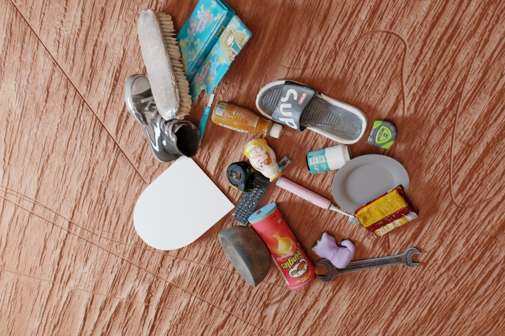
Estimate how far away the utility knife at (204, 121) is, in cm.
114.1
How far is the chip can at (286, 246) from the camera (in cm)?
116.0
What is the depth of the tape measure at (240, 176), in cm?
114.0
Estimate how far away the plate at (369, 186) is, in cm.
107.2
